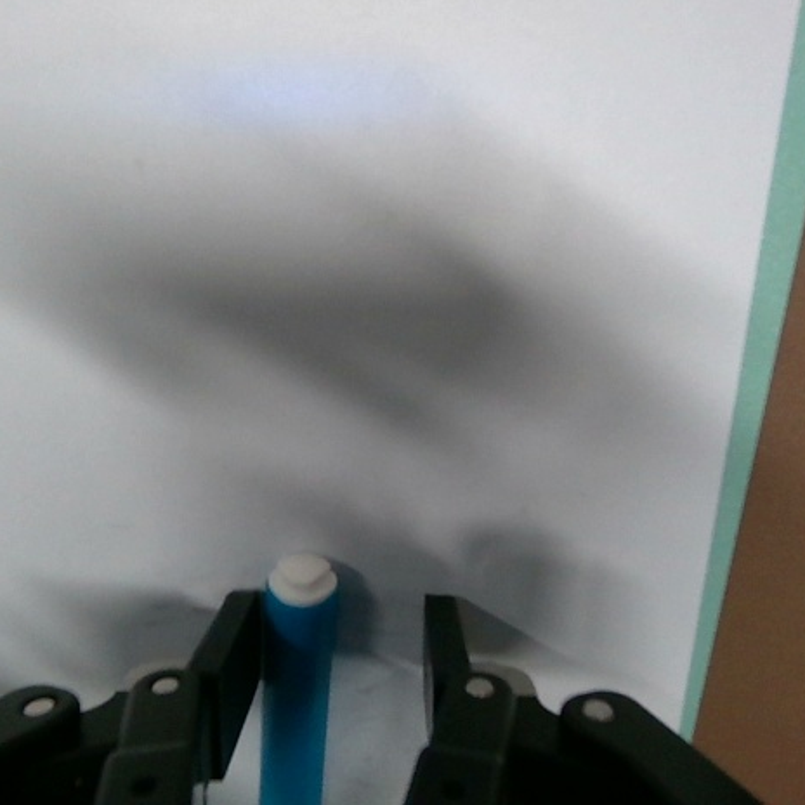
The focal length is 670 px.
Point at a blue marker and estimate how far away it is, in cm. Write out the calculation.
Pixel: (302, 597)
Opposite edges: (264, 678), (328, 680)
Apparent span = sqrt((328 - 264)^2 + (680 - 678)^2) = 64 px
True span ≈ 1.4 cm
Depth = focal length * true span / apparent span = 670 * 1.4 / 64 = 14.7 cm
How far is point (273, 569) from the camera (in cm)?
15.4
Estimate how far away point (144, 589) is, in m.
0.16
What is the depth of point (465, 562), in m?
0.15
